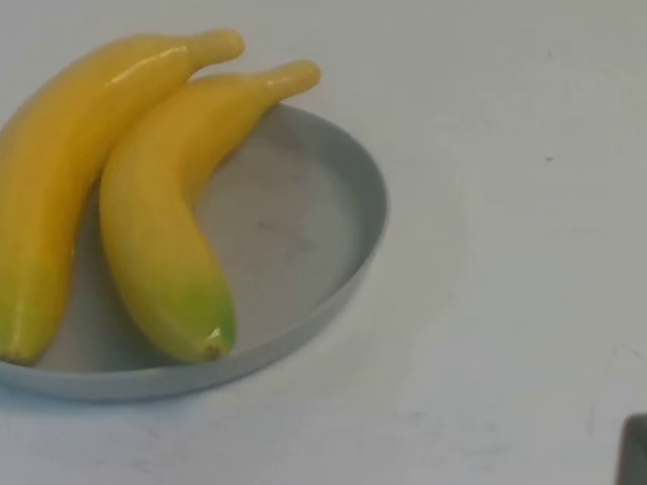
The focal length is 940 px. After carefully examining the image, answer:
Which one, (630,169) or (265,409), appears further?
(630,169)

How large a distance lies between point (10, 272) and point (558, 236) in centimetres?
21.2

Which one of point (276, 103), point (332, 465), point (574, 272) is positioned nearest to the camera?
point (332, 465)

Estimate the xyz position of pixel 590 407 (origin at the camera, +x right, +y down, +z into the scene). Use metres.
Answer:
(0.089, 0.055, 0.313)

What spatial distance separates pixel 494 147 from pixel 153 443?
22.0 centimetres

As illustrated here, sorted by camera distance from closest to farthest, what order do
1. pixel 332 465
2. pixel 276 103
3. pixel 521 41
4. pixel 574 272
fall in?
pixel 332 465 → pixel 574 272 → pixel 276 103 → pixel 521 41

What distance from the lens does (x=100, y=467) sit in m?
0.301

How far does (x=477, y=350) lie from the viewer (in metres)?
0.336

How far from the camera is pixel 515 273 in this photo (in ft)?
1.211

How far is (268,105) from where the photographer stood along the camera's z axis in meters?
0.439

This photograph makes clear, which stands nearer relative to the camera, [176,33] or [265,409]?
[265,409]

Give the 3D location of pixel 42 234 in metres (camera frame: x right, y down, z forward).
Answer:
(-0.099, -0.003, 0.339)

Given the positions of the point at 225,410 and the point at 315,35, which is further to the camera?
the point at 315,35

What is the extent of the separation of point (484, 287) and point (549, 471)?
3.53 inches

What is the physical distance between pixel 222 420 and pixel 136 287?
53 mm

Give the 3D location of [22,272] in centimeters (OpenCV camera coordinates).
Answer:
(-10.3, 1.0, 32.6)

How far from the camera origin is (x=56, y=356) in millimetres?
338

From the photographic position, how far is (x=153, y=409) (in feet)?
1.050

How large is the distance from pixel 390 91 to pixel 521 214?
4.69 inches

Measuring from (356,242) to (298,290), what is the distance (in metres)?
0.036

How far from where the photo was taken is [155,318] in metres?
0.314

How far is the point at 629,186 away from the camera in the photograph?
413mm

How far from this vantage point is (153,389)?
1.035ft
